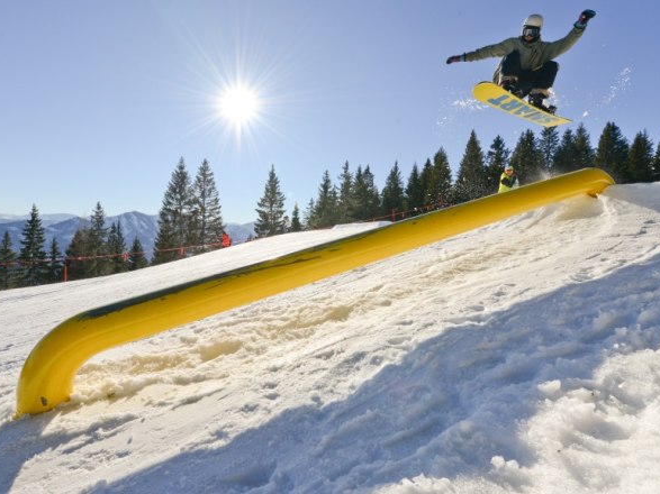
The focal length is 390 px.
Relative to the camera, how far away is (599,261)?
3.05 meters

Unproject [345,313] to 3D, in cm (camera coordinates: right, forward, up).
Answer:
(14, 344, -59)

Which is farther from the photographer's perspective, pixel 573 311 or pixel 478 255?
pixel 478 255

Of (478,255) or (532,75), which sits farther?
(532,75)

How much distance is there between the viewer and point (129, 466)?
173 centimetres

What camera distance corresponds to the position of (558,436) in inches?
55.9

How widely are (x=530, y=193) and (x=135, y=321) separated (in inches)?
134

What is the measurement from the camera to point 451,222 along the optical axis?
3182 mm

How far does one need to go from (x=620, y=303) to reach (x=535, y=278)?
70 centimetres

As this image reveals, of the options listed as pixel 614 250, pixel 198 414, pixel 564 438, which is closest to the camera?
pixel 564 438

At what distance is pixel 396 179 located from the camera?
54.5m

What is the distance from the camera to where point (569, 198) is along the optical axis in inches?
173

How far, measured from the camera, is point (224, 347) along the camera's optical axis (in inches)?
121

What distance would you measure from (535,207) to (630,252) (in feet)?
2.77

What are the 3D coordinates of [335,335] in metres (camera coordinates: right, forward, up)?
(0.04, 2.86, -0.65)

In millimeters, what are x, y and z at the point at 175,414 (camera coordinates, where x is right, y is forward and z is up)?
(-851, 2120, -928)

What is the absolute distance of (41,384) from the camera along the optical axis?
90.6 inches

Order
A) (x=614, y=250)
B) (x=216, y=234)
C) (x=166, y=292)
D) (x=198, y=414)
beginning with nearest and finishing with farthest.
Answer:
(x=198, y=414) → (x=166, y=292) → (x=614, y=250) → (x=216, y=234)

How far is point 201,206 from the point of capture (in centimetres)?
4317

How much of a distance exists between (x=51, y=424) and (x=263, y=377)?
123cm

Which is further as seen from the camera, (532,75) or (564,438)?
(532,75)

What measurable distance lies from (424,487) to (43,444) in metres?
1.98

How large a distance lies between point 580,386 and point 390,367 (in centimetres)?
85
